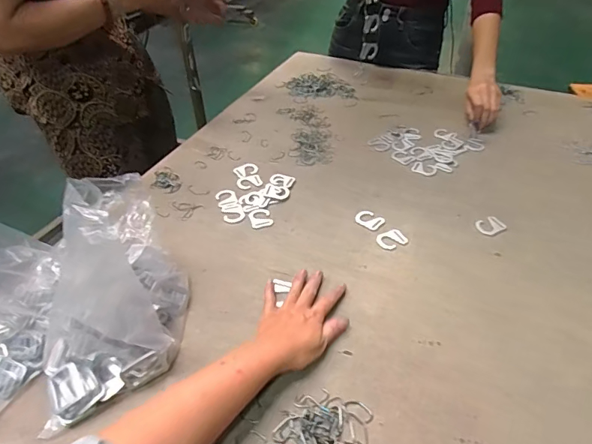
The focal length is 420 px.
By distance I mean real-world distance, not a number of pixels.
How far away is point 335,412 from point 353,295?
175 mm

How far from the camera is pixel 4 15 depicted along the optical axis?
2.585 ft

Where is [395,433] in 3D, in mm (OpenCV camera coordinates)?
(106, 225, 451)

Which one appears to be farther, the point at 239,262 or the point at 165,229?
the point at 165,229

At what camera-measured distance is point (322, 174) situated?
819mm

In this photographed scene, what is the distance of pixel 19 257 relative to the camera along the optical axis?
567mm

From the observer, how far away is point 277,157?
867 mm

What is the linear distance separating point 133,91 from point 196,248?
53.2 cm

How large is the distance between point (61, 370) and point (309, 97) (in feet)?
2.693

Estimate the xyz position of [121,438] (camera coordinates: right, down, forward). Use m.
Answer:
(-0.139, 0.173, 0.338)

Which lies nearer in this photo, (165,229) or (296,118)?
(165,229)

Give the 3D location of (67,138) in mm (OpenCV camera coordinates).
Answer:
(-496, -182, 920)

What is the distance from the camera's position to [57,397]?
1.552ft

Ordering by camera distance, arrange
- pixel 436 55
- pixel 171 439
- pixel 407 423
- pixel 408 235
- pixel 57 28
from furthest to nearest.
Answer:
pixel 436 55 → pixel 57 28 → pixel 408 235 → pixel 407 423 → pixel 171 439

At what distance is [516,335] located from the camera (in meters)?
0.532

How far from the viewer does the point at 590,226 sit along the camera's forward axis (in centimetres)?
68.8

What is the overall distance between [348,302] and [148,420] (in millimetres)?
307

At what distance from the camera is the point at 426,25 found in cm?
117.8

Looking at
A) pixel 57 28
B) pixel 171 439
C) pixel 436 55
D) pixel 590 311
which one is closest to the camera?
pixel 171 439

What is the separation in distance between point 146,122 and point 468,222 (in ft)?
2.624

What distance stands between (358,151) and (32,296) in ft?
2.041

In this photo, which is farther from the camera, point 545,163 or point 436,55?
point 436,55

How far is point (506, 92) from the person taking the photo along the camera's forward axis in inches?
41.57
